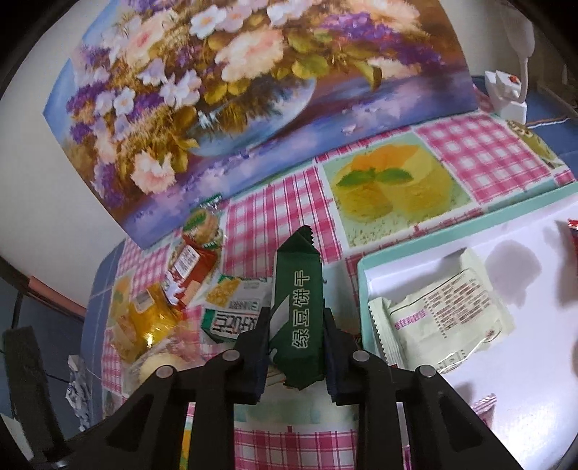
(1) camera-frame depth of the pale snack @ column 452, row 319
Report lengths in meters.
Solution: That's 0.095m.
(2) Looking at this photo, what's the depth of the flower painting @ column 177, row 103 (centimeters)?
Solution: Roughly 19.1cm.
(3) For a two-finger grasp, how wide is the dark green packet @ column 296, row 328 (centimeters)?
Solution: Just about 2.4cm.
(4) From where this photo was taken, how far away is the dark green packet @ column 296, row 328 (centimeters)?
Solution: Somewhere near 9.8cm.
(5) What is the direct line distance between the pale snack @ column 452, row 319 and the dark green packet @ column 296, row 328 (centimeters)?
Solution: Approximately 8.7cm.
